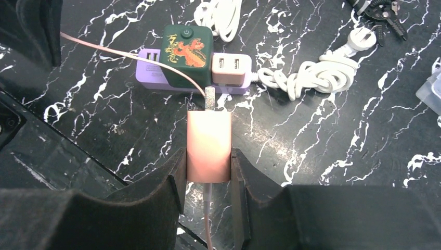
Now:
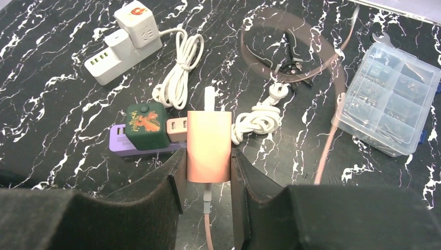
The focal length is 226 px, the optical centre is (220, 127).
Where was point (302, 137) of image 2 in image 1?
[372, 105]
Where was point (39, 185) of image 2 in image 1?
[55, 105]
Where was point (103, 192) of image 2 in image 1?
[125, 127]
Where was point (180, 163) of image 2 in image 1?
on the gripper
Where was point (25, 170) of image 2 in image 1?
[39, 85]
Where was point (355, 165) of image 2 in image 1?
[430, 153]
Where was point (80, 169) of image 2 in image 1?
[100, 95]
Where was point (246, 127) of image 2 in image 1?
[311, 82]
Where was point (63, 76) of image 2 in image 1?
out of view
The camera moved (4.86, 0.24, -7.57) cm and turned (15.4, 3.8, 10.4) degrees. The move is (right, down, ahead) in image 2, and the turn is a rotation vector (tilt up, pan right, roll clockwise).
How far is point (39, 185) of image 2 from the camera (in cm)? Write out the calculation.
Same point in image 1: (55, 105)
Lens distortion: small
With the camera's turn undone = (55, 105) rotated by (-15.4, -3.8, -10.4) degrees = (30, 201)
Disparity in y = 201 - 185 = 16 px
Pixels from centre = 201 - 127 = 74 px
Depth = (focal length * move down - pixels from centre * move ahead) / disparity = (226 * 0.24 - 74 * (-7.57)) / 16 = (54.24 - (-560.18)) / 16 = 614.42 / 16 = 38.4 cm
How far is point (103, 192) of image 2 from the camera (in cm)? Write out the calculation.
Same point in image 1: (125, 127)
Lens distortion: small
With the camera's turn undone = (125, 127) rotated by (-15.4, -3.8, -10.4) degrees = (109, 210)
Disparity in y = 210 - 192 = 18 px
Pixels from centre = 210 - 127 = 83 px
Depth = (focal length * move down - pixels from centre * move ahead) / disparity = (226 * 0.24 - 83 * (-7.57)) / 18 = (54.24 - (-628.31)) / 18 = 682.55 / 18 = 37.9 cm
